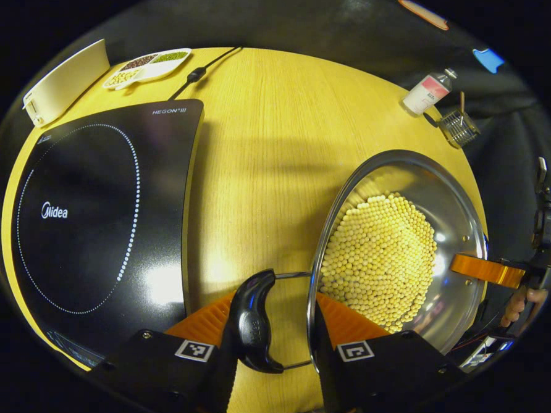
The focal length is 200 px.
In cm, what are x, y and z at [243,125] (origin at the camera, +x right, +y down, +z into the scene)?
(-3.9, -11.4, 22.3)

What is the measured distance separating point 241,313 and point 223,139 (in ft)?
0.645

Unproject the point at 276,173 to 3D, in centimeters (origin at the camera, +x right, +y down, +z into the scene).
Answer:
(0.1, -4.0, 20.8)

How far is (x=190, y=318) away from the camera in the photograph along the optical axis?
3.37 inches

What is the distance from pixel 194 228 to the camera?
0.559 feet

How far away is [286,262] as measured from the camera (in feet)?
0.580

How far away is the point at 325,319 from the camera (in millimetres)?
90

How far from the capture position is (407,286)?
16.9cm

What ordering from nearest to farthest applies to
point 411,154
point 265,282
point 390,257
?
point 265,282
point 411,154
point 390,257

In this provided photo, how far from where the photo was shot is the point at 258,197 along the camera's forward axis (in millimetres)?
194

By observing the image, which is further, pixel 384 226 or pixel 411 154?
pixel 384 226

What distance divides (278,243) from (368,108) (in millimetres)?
330

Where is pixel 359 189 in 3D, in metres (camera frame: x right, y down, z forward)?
(0.080, -0.019, 0.177)

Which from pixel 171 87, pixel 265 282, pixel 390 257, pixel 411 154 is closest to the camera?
pixel 265 282

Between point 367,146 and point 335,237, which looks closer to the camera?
point 335,237

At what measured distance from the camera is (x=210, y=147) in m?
0.203

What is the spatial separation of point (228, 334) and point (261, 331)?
2.3 centimetres

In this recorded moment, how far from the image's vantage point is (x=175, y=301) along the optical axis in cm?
10.3

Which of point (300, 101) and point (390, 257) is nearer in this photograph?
point (390, 257)

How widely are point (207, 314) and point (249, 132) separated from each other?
21.4 centimetres

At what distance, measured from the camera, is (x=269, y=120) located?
0.234 m

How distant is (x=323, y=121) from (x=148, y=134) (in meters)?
0.225

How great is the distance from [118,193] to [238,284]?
136mm
